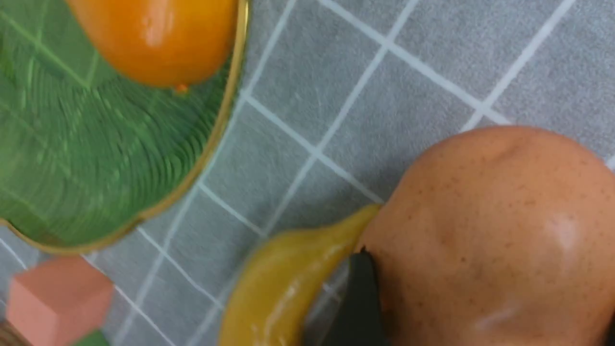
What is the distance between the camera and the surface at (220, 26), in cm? It's roughly 14.1 cm from the lens.
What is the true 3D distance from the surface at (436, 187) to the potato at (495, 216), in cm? About 1.6 cm, straight-line.
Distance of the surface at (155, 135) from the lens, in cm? It's roughly 20.5 cm from the lens.
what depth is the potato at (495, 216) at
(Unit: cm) The depth is 9.6 cm.
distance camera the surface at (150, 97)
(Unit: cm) It's about 20.2 cm away.
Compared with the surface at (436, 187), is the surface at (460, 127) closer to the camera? No
